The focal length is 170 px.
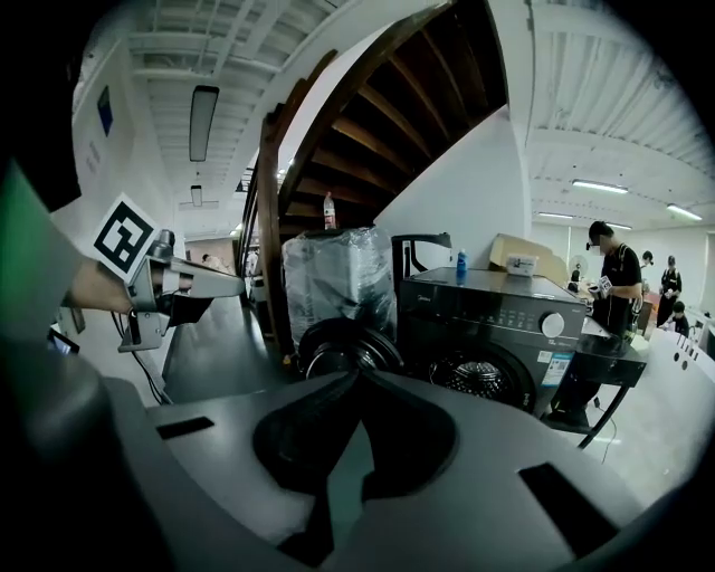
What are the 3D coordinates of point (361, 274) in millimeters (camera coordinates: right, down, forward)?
(7, -69, 885)

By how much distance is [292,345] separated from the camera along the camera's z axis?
1.547 m

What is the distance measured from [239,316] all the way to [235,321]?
7.41 inches

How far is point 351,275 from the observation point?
0.871 metres

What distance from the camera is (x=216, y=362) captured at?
1292 millimetres

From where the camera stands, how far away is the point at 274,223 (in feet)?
4.372

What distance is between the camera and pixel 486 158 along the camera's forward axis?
1.195 m

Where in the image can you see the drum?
(477, 378)

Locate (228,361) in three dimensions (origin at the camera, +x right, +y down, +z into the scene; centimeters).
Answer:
(-129.4, 72.9, 133.5)

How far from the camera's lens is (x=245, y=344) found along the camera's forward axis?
5.429 feet

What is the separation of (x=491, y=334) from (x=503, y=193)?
1660 mm

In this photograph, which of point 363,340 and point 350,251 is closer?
point 363,340

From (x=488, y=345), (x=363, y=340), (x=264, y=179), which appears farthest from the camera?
(x=264, y=179)

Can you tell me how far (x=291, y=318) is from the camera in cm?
116.9

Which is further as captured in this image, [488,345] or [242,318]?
[242,318]

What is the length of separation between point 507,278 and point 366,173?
1.473 metres

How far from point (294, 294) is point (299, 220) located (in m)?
0.923

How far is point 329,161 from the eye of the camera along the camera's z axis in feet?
3.686
